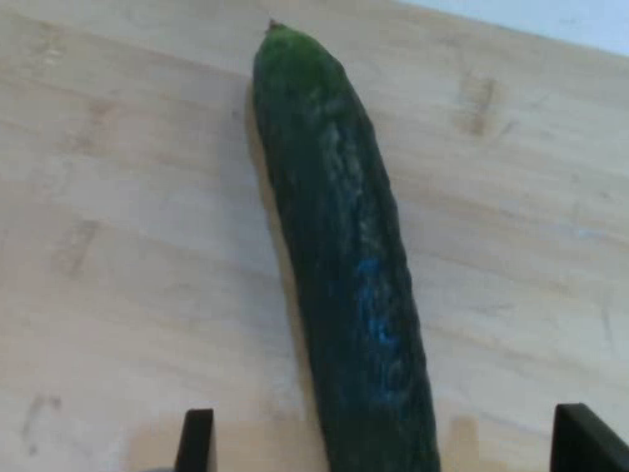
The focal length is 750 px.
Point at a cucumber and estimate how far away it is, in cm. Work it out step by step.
Pixel: (329, 180)
Opposite edges: (298, 299), (410, 275)
Size in pixels = sqrt((410 - 298)^2 + (299 - 275)^2) = 115 px
True size ≈ 4.0 cm
Depth = focal length * true size / size in pixels = 750 * 4.0 / 115 = 26.1 cm
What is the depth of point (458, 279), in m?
0.29
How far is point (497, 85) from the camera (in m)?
0.31
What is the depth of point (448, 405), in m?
0.28
